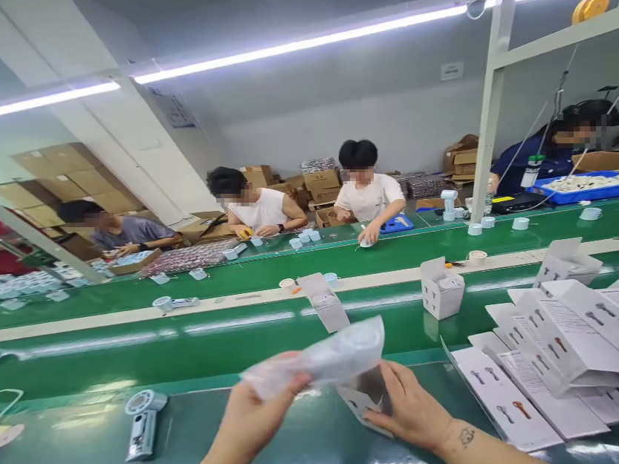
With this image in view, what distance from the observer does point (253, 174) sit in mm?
3869

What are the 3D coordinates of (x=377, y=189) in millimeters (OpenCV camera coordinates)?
(406, -334, 1371)

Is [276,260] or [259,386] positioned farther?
[276,260]

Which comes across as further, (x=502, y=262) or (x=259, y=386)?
(x=502, y=262)

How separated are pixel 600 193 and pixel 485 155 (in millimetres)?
794

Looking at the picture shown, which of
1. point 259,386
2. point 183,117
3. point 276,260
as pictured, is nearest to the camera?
point 259,386

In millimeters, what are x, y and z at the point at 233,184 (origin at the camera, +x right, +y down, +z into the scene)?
(-379, -321, 1321)

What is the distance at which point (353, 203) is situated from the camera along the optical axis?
1544mm

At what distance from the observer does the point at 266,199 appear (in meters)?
1.467

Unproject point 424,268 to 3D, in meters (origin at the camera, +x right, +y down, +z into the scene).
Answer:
(0.305, 0.127, 0.575)

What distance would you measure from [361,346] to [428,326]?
1.657 feet

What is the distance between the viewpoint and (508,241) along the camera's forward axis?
103.2cm

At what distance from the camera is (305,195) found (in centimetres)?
378.8

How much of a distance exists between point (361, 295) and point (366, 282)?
0.223 feet

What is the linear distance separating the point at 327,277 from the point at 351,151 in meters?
0.861

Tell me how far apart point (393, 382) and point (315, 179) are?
3.562 meters

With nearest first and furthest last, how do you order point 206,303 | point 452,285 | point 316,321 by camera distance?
point 452,285
point 316,321
point 206,303

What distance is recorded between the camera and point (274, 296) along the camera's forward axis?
0.924m

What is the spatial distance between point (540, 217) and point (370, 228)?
780 millimetres

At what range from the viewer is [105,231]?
6.981 ft

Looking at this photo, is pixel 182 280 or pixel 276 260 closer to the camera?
pixel 276 260

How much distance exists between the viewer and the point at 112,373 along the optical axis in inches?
35.47

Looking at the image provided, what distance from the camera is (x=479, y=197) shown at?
0.980 m
